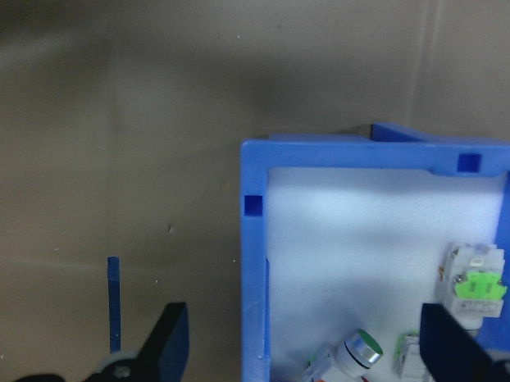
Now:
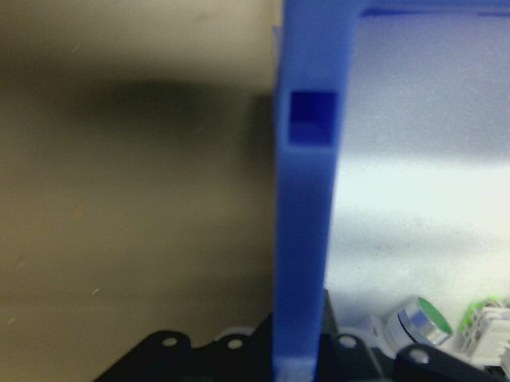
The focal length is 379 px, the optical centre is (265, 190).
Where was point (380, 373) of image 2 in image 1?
on the gripper
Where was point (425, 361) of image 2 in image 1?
on the gripper
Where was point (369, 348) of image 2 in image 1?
on the gripper
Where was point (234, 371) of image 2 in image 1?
on the gripper
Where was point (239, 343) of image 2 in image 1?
on the gripper
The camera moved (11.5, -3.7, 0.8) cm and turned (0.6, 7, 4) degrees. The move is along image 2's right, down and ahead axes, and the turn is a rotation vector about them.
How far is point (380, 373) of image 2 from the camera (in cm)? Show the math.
Same point in image 1: it moves with the camera, so can't triangulate
Depth ≈ 9.8 cm
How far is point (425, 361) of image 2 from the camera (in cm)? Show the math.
Same point in image 1: it moves with the camera, so can't triangulate
Depth ≈ 10.2 cm
